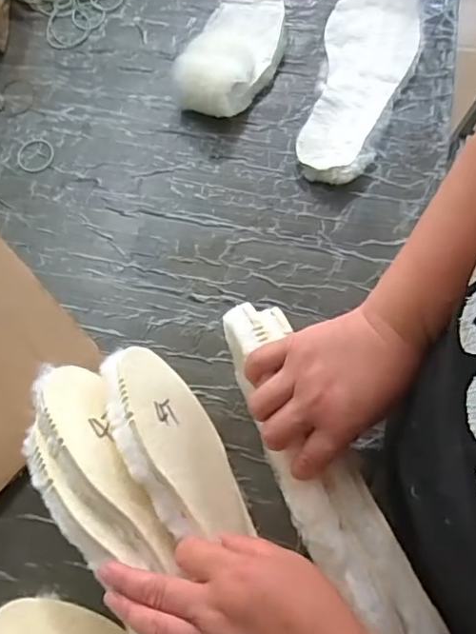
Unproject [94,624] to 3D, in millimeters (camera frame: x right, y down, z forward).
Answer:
(-117, 241, 442)

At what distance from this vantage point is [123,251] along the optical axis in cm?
54.4

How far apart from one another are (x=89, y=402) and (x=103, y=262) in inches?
6.40

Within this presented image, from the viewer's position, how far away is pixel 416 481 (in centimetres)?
34.1

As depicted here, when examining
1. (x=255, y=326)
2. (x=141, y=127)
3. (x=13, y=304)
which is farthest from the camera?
(x=141, y=127)

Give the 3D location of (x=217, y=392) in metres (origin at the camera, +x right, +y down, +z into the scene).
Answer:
(-0.023, 0.067, 0.507)

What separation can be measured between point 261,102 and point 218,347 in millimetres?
280

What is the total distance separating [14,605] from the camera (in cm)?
42.8

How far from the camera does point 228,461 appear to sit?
480 mm

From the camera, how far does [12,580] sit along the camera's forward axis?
460mm

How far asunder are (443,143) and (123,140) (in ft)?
1.113

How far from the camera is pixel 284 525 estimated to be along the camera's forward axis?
47.5 cm

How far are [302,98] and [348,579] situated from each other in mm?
464

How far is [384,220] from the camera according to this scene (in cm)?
55.2

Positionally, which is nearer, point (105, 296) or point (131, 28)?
point (105, 296)

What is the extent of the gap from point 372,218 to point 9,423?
396 millimetres

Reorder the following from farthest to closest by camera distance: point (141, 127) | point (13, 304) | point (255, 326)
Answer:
point (141, 127), point (13, 304), point (255, 326)

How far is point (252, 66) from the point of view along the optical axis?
1.882ft

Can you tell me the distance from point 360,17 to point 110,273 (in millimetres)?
401

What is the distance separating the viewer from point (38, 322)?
510 mm

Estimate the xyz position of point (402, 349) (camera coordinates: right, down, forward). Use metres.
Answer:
(0.107, 0.020, 0.381)

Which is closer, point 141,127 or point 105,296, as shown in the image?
point 105,296
